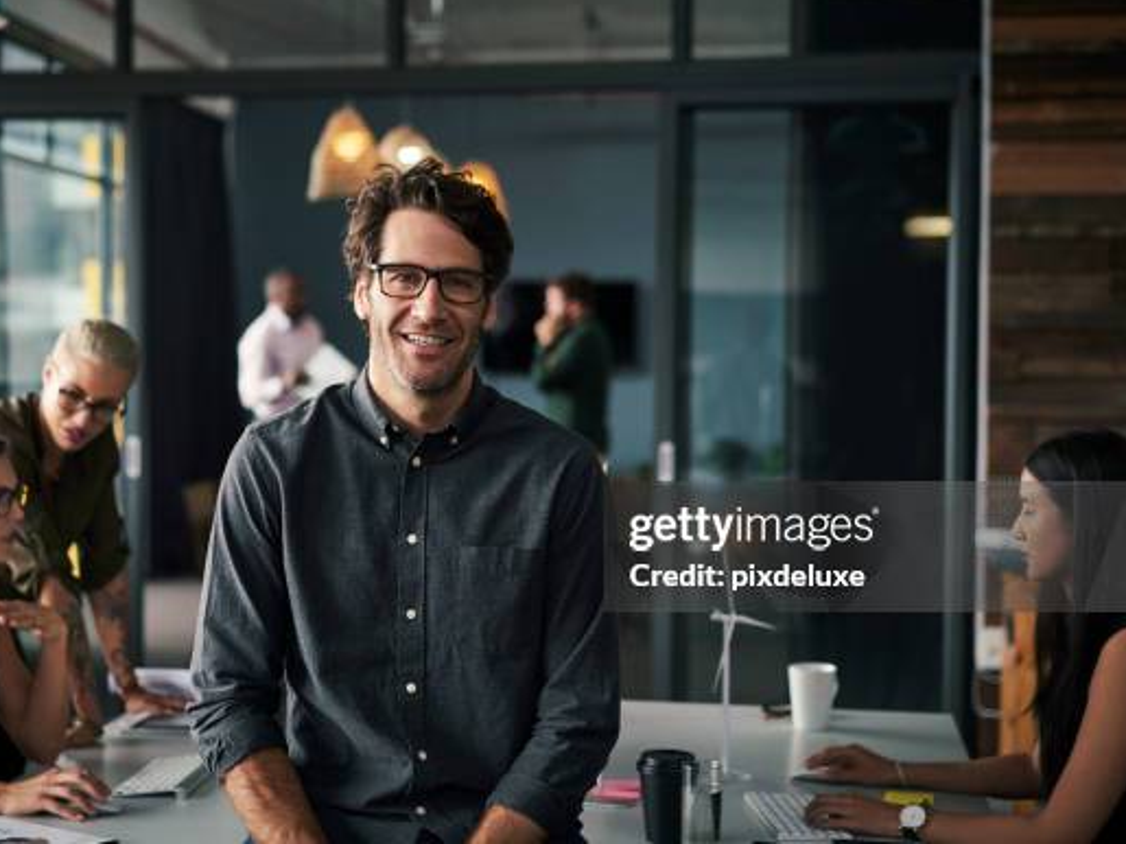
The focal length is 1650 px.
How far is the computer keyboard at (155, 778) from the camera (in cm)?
258.8
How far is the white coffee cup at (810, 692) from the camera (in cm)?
309.0
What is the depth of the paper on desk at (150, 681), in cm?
313.7
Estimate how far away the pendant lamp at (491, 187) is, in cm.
807.8
